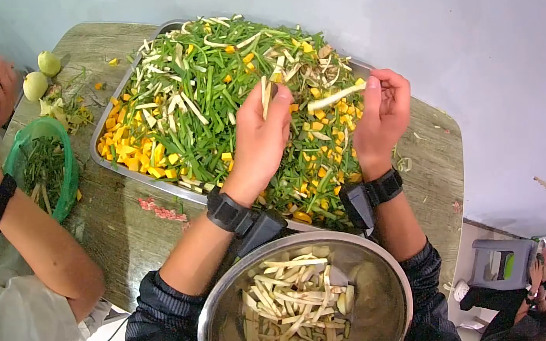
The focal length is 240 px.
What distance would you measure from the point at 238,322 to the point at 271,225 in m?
0.193

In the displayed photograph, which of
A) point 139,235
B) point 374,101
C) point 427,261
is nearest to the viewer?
point 374,101

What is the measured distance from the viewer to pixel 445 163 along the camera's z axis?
1.422ft

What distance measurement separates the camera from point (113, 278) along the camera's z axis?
314 mm

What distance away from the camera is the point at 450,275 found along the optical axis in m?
0.367

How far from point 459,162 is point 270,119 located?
483 millimetres

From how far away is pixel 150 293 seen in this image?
0.246 metres

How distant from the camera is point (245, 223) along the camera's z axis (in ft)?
0.912

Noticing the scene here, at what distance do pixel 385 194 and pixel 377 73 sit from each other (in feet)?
0.531

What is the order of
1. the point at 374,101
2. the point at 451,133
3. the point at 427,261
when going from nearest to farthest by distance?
1. the point at 374,101
2. the point at 427,261
3. the point at 451,133

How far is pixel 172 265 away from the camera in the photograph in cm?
26.1

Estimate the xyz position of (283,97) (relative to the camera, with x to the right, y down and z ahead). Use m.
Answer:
(0.013, -0.081, 0.258)

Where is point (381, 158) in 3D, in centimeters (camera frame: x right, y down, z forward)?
(14.0, -1.4, 28.6)

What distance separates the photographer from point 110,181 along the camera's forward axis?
1.170ft

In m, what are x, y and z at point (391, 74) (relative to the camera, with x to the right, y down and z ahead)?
(0.143, -0.112, 0.243)

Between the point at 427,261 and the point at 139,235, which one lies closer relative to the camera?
the point at 427,261

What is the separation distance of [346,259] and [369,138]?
0.622 ft

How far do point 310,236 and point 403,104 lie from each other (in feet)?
0.620

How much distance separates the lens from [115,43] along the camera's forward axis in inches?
17.31

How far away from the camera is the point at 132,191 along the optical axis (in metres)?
0.359

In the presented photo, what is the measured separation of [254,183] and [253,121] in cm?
6.9

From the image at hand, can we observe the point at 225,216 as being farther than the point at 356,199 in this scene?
No
